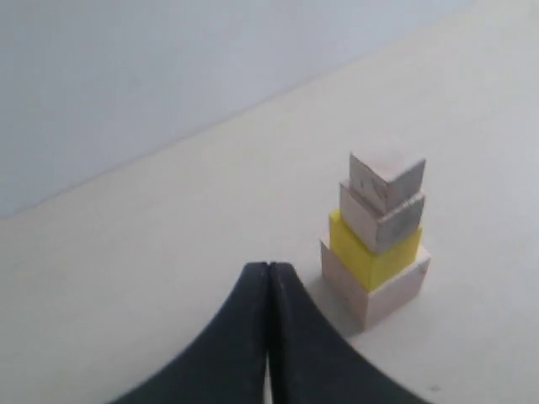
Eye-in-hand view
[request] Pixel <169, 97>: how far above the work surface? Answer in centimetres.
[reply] 8.7
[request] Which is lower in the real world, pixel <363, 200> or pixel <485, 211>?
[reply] pixel <485, 211>
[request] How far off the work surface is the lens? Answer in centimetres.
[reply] 46.2
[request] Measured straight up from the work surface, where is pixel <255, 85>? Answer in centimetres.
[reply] 4.5
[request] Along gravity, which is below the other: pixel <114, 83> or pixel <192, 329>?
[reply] pixel <192, 329>
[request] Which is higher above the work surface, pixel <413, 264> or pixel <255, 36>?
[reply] pixel <255, 36>
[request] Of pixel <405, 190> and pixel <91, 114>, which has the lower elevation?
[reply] pixel <91, 114>
